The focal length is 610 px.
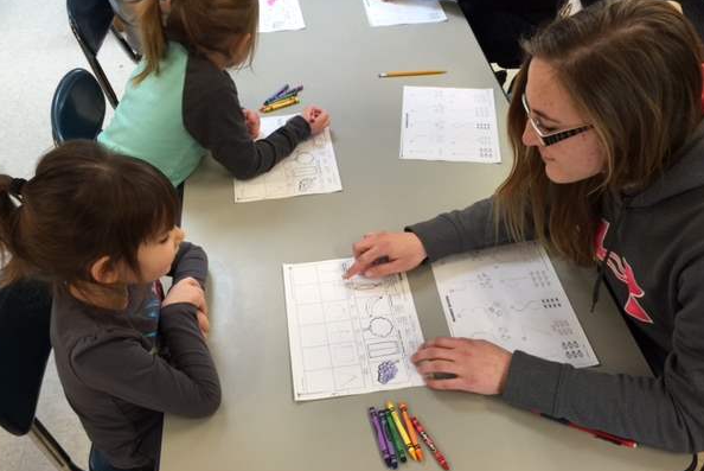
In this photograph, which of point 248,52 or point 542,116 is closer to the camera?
point 542,116

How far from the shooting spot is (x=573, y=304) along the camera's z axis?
1.10 meters

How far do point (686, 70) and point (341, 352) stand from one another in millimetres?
674

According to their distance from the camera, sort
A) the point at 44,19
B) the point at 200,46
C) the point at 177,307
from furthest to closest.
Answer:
the point at 44,19 > the point at 200,46 > the point at 177,307

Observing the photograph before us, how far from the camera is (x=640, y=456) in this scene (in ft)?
2.93

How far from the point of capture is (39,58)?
10.4 feet

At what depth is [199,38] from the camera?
1.31 meters

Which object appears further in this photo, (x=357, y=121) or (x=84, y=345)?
(x=357, y=121)

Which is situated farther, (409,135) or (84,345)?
(409,135)

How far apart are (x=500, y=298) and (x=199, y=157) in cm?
76

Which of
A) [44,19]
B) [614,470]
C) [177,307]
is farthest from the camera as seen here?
[44,19]

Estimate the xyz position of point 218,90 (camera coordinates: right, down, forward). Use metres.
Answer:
(-0.29, -0.31, 1.31)

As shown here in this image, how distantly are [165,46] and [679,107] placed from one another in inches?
40.1

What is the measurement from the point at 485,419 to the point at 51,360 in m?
1.52

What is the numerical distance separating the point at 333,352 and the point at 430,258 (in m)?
0.27

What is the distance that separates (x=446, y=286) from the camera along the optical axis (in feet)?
3.73

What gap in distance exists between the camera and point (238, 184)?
1362 mm

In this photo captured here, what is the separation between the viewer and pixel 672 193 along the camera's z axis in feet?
2.92

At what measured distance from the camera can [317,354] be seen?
1.03 meters

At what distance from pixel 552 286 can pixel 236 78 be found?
1.01 m

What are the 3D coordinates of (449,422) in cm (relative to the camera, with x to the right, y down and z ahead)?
(15, 29, 93)

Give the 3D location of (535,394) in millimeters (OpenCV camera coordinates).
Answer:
(279, 242, 921)

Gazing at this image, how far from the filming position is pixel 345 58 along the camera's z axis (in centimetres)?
169
